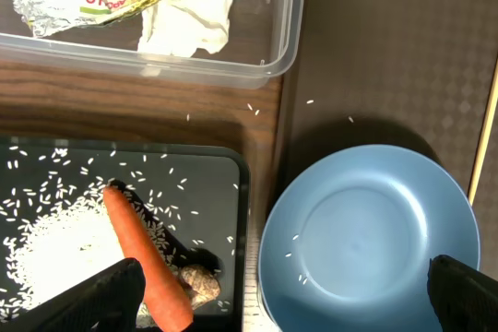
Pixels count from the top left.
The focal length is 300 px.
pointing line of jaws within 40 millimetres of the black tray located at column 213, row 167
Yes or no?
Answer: No
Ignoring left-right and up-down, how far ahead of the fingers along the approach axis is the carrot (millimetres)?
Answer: 99 millimetres
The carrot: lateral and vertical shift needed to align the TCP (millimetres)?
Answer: Left by 97 millimetres; down by 131 millimetres
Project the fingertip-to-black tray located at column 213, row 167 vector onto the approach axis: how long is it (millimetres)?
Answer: 185 millimetres
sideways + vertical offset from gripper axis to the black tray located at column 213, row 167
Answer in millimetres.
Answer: Left by 69 millimetres; down by 54 millimetres
